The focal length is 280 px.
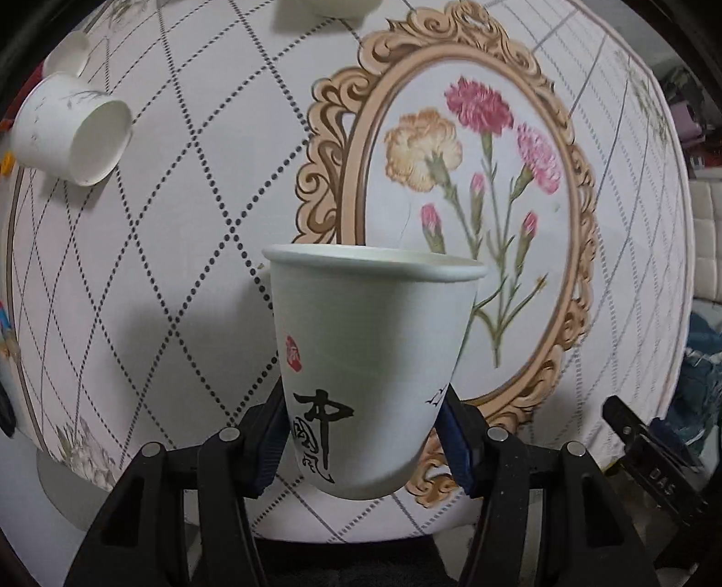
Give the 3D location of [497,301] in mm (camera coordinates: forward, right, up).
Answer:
(140, 74, -4)

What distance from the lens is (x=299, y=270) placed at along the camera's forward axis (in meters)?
0.060

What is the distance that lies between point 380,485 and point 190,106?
0.199 metres

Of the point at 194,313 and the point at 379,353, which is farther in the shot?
the point at 194,313

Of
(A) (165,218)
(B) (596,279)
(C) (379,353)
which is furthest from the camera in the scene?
(B) (596,279)

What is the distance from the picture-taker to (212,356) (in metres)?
0.125

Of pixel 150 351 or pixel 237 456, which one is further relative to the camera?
pixel 150 351

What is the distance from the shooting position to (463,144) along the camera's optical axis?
128mm

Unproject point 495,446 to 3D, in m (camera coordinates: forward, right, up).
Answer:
(0.063, 0.037, -0.042)

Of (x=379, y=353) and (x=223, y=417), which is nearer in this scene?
(x=379, y=353)

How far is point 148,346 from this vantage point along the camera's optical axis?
4.73 inches

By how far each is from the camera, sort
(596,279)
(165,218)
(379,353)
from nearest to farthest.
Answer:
(379,353), (165,218), (596,279)

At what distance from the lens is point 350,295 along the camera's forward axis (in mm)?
58

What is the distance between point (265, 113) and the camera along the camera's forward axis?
0.377ft

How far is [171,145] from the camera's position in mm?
110

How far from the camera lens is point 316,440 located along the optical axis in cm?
7.5

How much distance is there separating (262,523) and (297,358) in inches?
6.72

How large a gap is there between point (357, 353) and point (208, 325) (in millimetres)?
97

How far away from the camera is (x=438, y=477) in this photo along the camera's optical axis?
0.151 meters

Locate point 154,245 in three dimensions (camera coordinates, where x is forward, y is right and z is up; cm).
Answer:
(11.5, -10.6, 2.6)

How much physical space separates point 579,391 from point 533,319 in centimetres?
9.1

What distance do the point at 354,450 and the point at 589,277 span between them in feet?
0.616

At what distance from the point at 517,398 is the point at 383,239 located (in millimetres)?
130
